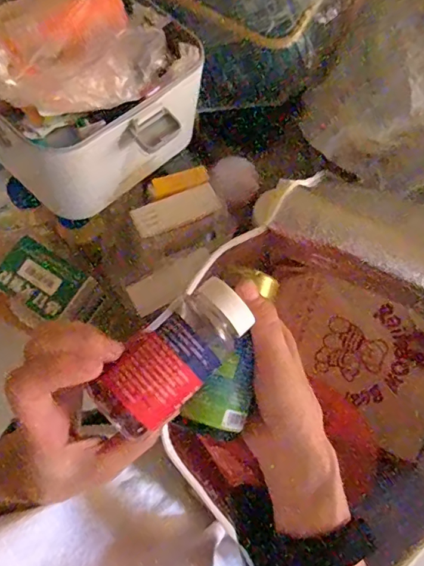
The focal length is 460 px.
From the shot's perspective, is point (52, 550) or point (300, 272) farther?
point (300, 272)

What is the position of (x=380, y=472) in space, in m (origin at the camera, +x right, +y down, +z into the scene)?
(0.176, 0.198, 0.482)

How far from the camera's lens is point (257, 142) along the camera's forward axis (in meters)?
0.57

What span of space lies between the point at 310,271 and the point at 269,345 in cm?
27.6

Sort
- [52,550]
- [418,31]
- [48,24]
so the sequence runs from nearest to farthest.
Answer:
[52,550] → [48,24] → [418,31]

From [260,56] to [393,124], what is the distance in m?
0.17

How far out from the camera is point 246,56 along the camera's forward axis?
516 millimetres

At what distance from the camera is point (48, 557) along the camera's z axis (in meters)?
0.29

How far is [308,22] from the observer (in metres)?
0.49

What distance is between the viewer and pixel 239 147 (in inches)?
22.71

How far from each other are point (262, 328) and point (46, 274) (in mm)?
326

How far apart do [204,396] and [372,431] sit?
0.29 m

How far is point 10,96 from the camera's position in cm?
39.4

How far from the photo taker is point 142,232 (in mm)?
530

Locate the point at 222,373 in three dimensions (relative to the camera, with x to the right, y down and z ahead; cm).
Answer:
(0.7, 6.0, 30.5)

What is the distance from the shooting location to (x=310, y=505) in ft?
1.00

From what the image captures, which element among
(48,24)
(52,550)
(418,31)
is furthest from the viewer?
(418,31)

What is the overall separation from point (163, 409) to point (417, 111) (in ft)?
1.37

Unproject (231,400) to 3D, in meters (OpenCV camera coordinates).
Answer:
(0.013, 0.078, 0.307)

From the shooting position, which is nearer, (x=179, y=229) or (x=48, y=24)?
(x=48, y=24)

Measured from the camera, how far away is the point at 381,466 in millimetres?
484

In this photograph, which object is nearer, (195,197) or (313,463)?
(313,463)

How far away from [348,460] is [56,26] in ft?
1.68
